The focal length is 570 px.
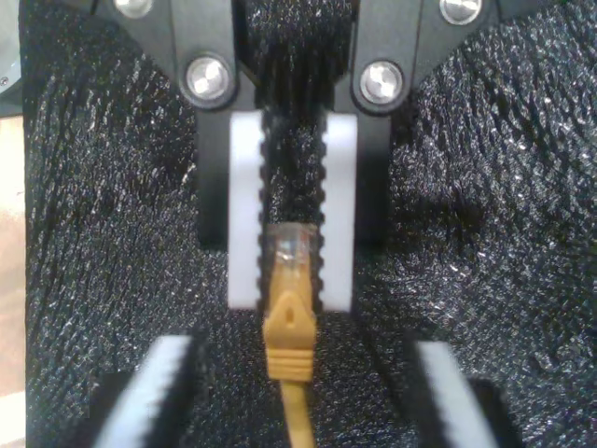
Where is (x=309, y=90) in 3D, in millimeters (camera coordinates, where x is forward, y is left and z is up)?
(387, -3, 90)

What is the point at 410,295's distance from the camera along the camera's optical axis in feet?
1.176

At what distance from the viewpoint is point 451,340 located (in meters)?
0.351

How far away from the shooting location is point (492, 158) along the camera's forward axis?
14.37 inches

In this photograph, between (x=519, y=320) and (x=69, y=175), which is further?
(x=69, y=175)

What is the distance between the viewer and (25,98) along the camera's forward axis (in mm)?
411

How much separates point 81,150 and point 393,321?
0.796 ft

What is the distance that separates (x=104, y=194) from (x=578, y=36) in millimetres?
331

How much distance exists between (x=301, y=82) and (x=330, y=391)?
20.5 centimetres

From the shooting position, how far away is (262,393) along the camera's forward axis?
0.361 m

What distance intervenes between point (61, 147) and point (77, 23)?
92 millimetres

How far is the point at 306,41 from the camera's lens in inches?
15.48

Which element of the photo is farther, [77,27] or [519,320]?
[77,27]

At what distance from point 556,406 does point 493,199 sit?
0.129 meters

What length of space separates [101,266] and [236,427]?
0.461 ft

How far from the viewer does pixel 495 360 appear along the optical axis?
346mm

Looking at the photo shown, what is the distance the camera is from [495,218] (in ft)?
1.178

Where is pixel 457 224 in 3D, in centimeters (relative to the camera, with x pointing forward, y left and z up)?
(36.2, -9.7, -0.2)

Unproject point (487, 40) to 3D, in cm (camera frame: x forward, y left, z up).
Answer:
(37.6, -11.9, 11.9)

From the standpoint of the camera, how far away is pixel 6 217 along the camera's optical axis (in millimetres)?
415
